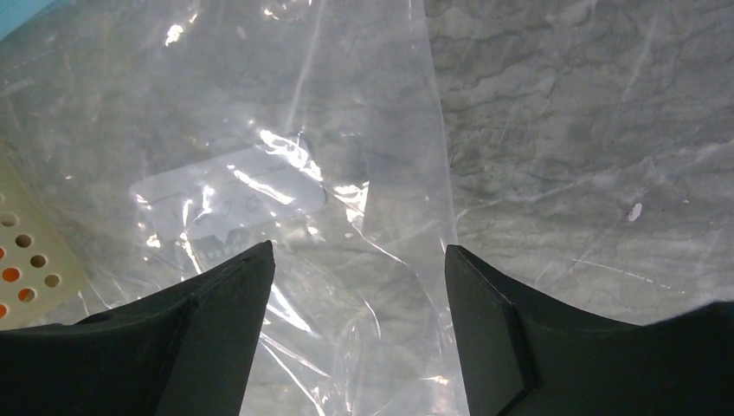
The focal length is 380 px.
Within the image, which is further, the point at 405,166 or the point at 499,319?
the point at 405,166

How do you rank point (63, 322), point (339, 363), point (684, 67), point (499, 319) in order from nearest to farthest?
point (499, 319) → point (684, 67) → point (339, 363) → point (63, 322)

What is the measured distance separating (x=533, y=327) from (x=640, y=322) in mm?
147

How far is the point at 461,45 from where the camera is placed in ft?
0.488

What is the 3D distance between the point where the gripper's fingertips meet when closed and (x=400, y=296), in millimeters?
64

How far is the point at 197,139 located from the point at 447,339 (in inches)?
6.76

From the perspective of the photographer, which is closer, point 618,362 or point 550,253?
point 618,362

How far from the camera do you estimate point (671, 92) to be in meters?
0.137

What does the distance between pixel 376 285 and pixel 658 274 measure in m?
0.131

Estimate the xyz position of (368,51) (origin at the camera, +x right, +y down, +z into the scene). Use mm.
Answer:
(-2, -65, 158)

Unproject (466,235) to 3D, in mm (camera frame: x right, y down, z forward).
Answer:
(44, 14, 179)

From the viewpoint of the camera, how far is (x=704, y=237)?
153mm

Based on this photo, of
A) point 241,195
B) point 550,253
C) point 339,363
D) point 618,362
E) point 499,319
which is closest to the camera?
point 618,362

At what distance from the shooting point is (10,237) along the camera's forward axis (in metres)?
0.225

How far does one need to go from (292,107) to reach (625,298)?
0.178 metres

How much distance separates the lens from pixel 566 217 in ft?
0.537

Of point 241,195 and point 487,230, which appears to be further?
point 241,195

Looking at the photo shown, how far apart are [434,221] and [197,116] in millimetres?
131

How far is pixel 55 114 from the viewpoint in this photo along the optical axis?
21.6 centimetres

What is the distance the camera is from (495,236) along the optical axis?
17.5cm

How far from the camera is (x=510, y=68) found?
14.7cm

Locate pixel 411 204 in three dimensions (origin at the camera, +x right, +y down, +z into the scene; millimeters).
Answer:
(18, -1, 180)

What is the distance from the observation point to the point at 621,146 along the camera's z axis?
148mm

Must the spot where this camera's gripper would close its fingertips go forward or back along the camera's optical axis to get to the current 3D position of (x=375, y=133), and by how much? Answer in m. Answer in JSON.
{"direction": "forward", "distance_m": 0.022}

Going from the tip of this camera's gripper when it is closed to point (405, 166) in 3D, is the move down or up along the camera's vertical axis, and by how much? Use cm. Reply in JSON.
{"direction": "up", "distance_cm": 3.7}

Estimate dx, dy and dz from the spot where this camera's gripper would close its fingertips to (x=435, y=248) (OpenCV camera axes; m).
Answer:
(0.036, 0.002, 0.037)

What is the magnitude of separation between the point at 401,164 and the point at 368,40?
5.5 cm
